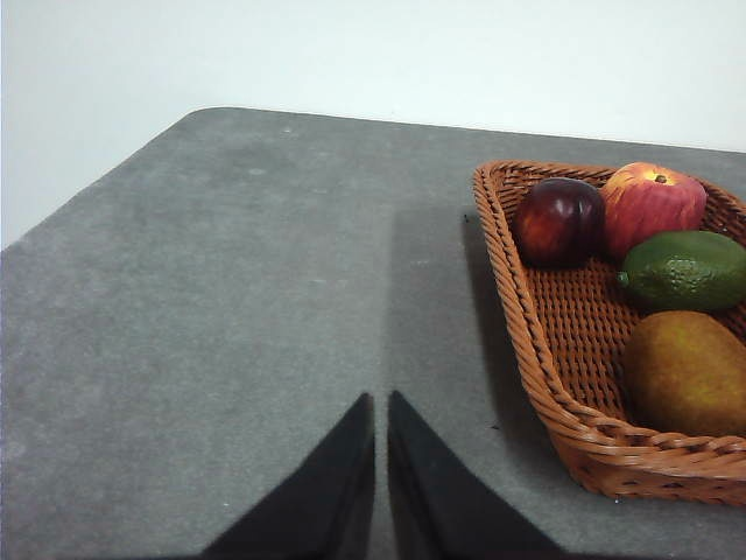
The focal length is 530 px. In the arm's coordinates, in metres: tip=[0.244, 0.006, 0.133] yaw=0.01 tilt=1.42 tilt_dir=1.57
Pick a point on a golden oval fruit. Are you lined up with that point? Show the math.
Golden oval fruit: at (687, 371)
Going straight down, the gripper lands: below the image
Offset right in the image ≈ 0.144 m
Offset up in the image ≈ 0.101 m
Image right, in the arm's axes = (cos(yaw), sin(yaw)) = (cos(0.01), sin(0.01)) = (1.000, 0.010)
Image up, in the arm's axes = (-sin(yaw), cos(yaw)) = (-0.010, 1.000)
Move = offset right × image right + offset up × image up = 0.144 × (1.000, 0.010) + 0.101 × (-0.010, 1.000) = (0.143, 0.102) m
Goal = tip + move = (0.244, 0.006) + (0.143, 0.102) = (0.387, 0.108) m
Length of the move = √(0.143² + 0.102²) = 0.176 m
Lined up (within 0.02 m)? 0.176 ≥ 0.02, so no
